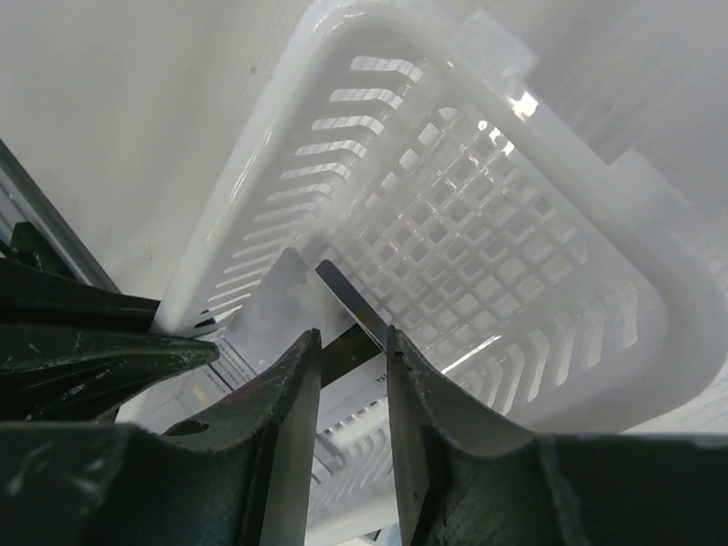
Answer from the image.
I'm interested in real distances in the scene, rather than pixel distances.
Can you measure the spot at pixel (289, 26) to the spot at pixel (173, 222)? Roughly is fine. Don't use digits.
Sixteen centimetres

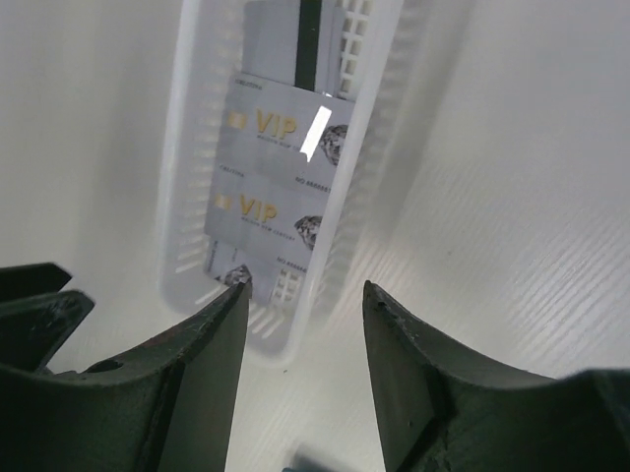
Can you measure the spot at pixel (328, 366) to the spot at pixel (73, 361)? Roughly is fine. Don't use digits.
Twenty-six centimetres

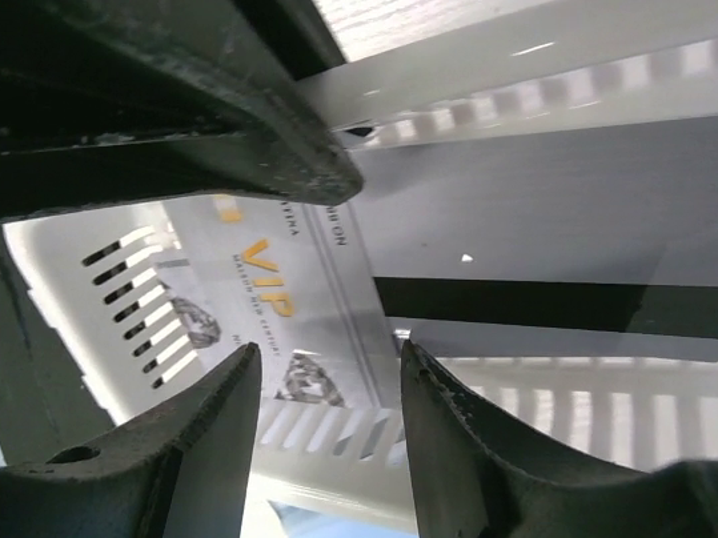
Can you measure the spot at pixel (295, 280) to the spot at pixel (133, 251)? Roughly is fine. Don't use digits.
Six centimetres

